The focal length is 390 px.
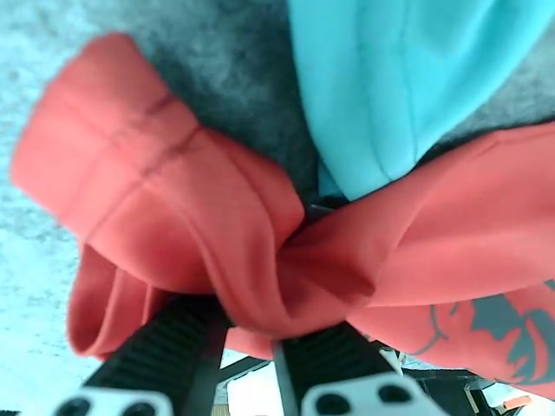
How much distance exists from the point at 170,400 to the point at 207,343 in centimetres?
1.9

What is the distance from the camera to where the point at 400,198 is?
0.348ft

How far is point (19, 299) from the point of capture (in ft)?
0.459

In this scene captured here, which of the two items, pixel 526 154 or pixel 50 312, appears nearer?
pixel 526 154

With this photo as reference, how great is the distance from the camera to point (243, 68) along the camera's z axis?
0.085 m

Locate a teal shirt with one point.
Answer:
[390,78]

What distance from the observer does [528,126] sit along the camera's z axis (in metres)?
0.111

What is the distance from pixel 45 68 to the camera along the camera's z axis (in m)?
0.079

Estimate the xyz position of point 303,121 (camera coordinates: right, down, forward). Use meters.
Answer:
(0.009, -0.021, 0.098)

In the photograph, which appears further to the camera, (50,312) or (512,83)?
(50,312)

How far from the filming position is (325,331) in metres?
0.098

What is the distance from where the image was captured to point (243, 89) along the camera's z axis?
8.9 cm

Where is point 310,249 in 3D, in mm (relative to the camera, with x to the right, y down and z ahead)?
(12, 12, 110)

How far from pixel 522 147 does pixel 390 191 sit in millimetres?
40

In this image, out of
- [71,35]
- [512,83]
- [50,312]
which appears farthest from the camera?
[50,312]

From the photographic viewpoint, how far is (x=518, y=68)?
0.095 m

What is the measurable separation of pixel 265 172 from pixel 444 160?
0.160ft

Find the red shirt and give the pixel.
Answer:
[199, 217]

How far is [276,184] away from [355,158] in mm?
21
